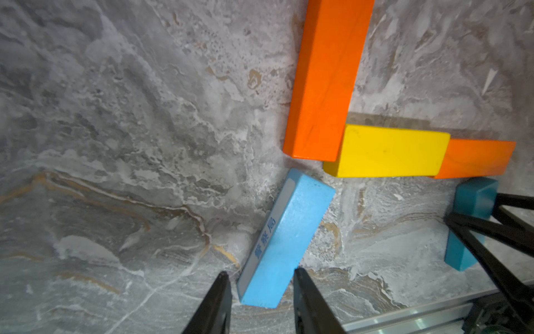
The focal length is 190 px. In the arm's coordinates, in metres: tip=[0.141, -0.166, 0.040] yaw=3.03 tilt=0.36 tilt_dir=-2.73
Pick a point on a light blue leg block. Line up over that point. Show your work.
Light blue leg block: at (304, 196)
Spot straight below the gripper: (247, 239)
Error right in the image ~ 0.032 m
Error up in the image ~ 0.031 m
Image right, in the arm's axes = (cos(yaw), sin(yaw)) = (cos(3.03), sin(3.03)) = (-0.994, 0.111)
Image up, in the arm's axes = (-sin(yaw), cos(yaw)) = (-0.111, -0.994)
Move = error right * image right + error up * image up = 0.032 * (-0.994, 0.111) + 0.031 * (-0.111, -0.994) = (-0.035, -0.027) m
New position = tip + move = (0.141, -0.166) + (-0.035, -0.027) = (0.106, -0.193) m
Length of the move = sqrt((-0.035)**2 + (-0.027)**2) = 0.044 m
Lined up before moving (within 0.02 m)? 0.044 >= 0.02, so no
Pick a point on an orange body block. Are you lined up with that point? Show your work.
Orange body block: at (336, 23)
Spot straight below the gripper: (247, 239)
Error right in the image ~ 0.043 m
Error up in the image ~ 0.112 m
Image right, in the arm's axes = (cos(yaw), sin(yaw)) = (cos(3.03), sin(3.03)) = (-0.994, 0.111)
Image up, in the arm's axes = (-sin(yaw), cos(yaw)) = (-0.111, -0.994)
Move = error right * image right + error up * image up = 0.043 * (-0.994, 0.111) + 0.112 * (-0.111, -0.994) = (-0.055, -0.107) m
New position = tip + move = (0.141, -0.166) + (-0.055, -0.107) = (0.086, -0.273) m
Length of the move = sqrt((-0.055)**2 + (-0.107)**2) = 0.120 m
Lined up (within 0.02 m)? 0.120 >= 0.02, so no
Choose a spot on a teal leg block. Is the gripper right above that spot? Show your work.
Teal leg block: at (475, 195)
Spot straight below the gripper: (247, 239)
Error right in the image ~ 0.201 m
Error up in the image ~ 0.008 m
Image right, in the arm's axes = (cos(yaw), sin(yaw)) = (cos(3.03), sin(3.03)) = (-0.994, 0.111)
Image up, in the arm's axes = (-sin(yaw), cos(yaw)) = (-0.111, -0.994)
Move = error right * image right + error up * image up = 0.201 * (-0.994, 0.111) + 0.008 * (-0.111, -0.994) = (-0.201, 0.014) m
New position = tip + move = (0.141, -0.166) + (-0.201, 0.014) = (-0.060, -0.152) m
Length of the move = sqrt((-0.201)**2 + 0.014**2) = 0.201 m
Lined up (within 0.02 m)? 0.201 >= 0.02, so no
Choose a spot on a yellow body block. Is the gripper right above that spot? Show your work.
Yellow body block: at (379, 152)
Spot straight below the gripper: (247, 239)
Error right in the image ~ 0.082 m
Error up in the image ~ 0.052 m
Image right, in the arm's axes = (cos(yaw), sin(yaw)) = (cos(3.03), sin(3.03)) = (-0.994, 0.111)
Image up, in the arm's axes = (-sin(yaw), cos(yaw)) = (-0.111, -0.994)
Move = error right * image right + error up * image up = 0.082 * (-0.994, 0.111) + 0.052 * (-0.111, -0.994) = (-0.087, -0.043) m
New position = tip + move = (0.141, -0.166) + (-0.087, -0.043) = (0.054, -0.209) m
Length of the move = sqrt((-0.087)**2 + (-0.043)**2) = 0.097 m
Lined up (within 0.02 m)? 0.097 >= 0.02, so no
